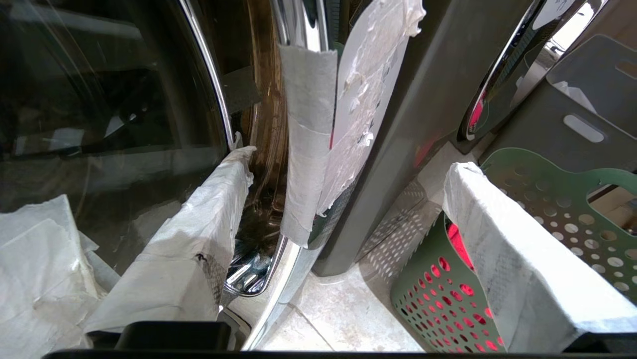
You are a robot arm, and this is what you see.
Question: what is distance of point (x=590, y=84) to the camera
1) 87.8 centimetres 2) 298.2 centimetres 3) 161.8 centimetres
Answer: 1)

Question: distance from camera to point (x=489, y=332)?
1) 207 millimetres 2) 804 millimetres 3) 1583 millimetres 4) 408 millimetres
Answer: 4)

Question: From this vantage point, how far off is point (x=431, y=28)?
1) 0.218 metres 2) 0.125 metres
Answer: 1)

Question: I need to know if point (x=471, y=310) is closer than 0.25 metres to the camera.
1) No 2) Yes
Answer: 1)

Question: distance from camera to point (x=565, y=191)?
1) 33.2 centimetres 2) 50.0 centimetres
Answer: 2)

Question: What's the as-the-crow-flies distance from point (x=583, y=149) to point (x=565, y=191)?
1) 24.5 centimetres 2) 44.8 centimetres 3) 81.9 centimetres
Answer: 1)

